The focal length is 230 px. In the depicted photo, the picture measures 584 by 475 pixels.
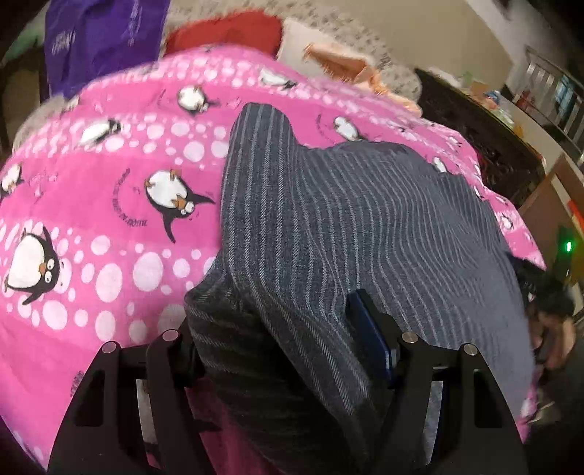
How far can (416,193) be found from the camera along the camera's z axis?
182mm

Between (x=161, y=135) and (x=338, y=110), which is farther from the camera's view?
(x=338, y=110)

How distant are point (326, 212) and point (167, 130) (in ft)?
0.52

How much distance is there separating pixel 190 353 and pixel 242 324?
26mm

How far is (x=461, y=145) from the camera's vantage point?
55.7cm

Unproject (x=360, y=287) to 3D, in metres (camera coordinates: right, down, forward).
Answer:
(0.040, 0.027, 0.122)

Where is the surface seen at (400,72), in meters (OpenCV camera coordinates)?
(0.544, -0.820, 0.784)

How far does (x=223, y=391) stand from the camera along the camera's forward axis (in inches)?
2.83

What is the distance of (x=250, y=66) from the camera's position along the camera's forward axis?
0.23 meters

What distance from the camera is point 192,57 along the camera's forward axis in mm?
211

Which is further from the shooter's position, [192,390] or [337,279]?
[337,279]

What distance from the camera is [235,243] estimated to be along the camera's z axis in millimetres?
106

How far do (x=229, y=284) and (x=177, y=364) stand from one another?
0.151 feet

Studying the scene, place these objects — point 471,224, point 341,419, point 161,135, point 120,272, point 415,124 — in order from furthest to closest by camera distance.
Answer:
1. point 415,124
2. point 471,224
3. point 161,135
4. point 120,272
5. point 341,419

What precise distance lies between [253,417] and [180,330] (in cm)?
4.8

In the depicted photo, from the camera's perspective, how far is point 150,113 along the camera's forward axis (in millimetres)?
168

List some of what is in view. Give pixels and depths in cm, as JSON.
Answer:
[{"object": "garment", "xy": [329, 227], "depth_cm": 13.1}]

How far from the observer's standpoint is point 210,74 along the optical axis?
0.686 ft
